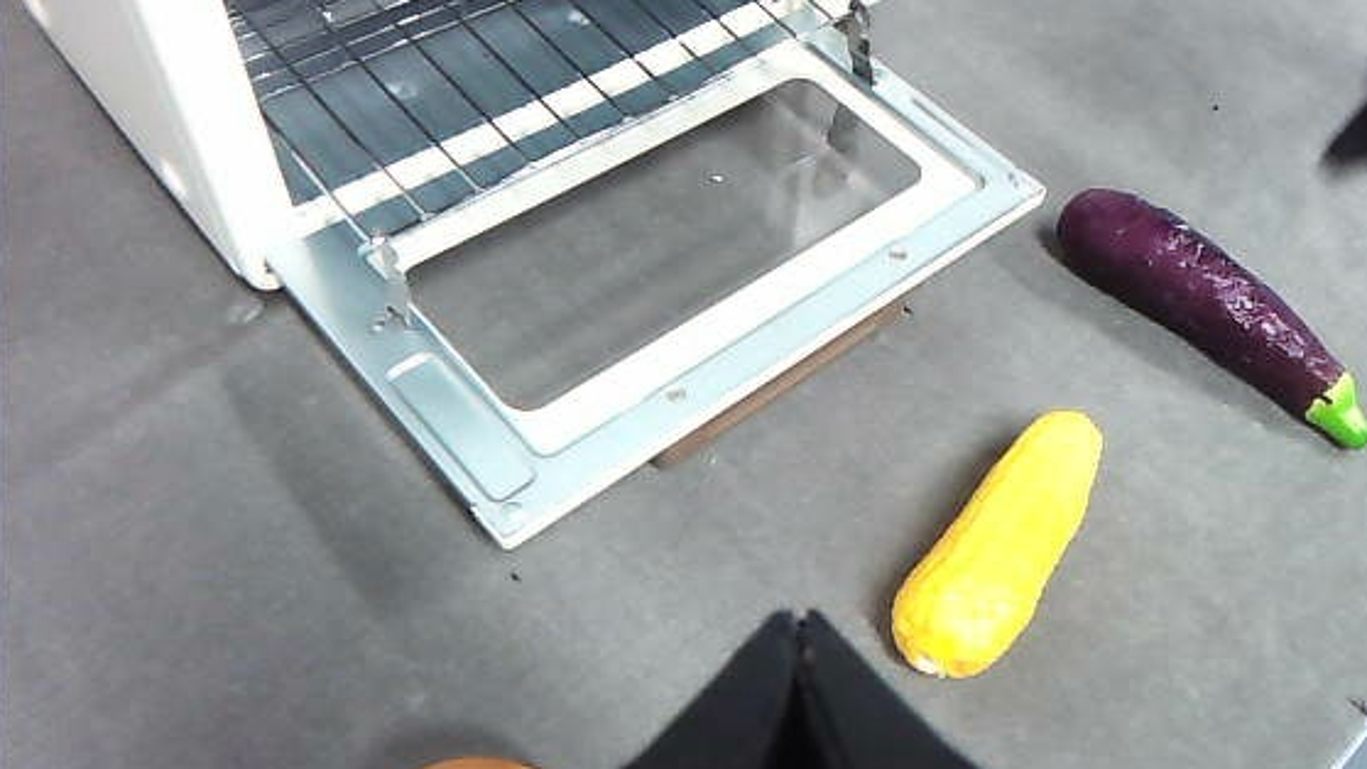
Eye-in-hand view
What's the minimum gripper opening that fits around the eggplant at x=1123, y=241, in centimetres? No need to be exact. 4 cm
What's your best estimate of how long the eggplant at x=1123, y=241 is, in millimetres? 154 mm
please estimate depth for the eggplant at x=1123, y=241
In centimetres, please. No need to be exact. 52 cm
